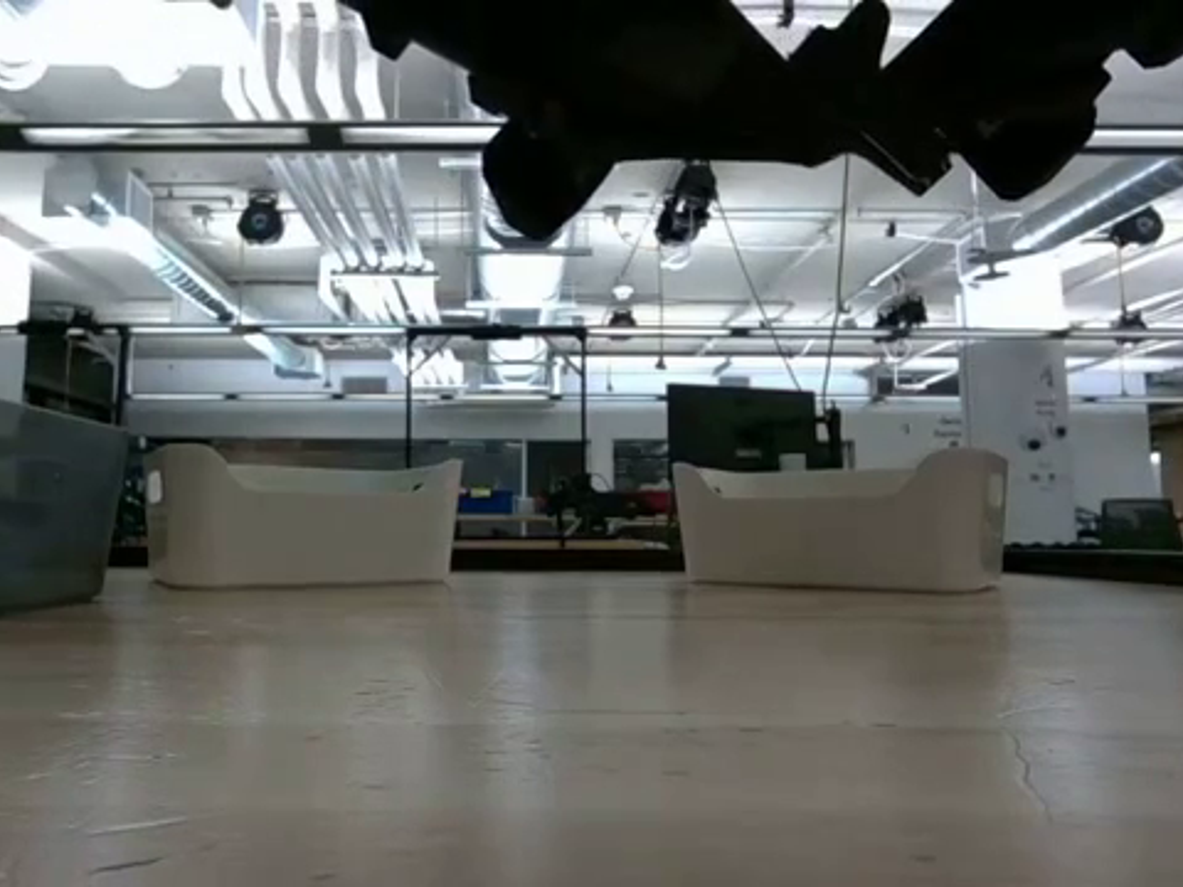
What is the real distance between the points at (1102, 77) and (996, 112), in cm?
3.2
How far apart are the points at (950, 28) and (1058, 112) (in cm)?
5.5
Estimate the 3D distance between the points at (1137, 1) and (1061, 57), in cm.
2.0
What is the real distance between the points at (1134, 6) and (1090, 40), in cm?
1.2
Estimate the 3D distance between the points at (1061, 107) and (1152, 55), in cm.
3.6
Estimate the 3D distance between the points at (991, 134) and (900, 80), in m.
0.109
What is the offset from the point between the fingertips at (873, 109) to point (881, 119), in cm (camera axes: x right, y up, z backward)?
0.2, -0.3, 0.0
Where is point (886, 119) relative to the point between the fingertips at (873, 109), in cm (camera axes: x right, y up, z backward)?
0.4, -0.3, 0.0
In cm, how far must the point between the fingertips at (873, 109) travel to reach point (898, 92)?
0.9
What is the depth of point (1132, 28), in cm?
22.7
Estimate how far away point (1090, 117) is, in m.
0.296
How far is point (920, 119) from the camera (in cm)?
25.5
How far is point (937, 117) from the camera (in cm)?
25.5
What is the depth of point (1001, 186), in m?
0.329
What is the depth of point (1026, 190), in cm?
31.5
